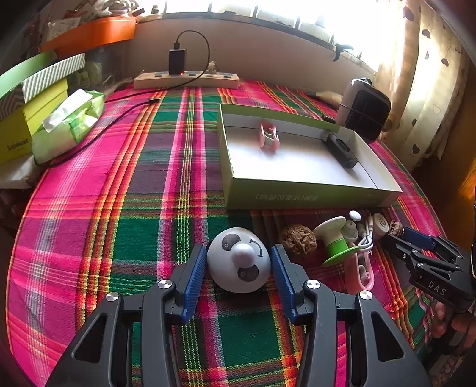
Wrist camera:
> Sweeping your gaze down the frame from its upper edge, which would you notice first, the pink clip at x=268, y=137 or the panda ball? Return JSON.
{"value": "the pink clip"}
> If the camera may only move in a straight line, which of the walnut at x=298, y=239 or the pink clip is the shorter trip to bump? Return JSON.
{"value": "the walnut"}
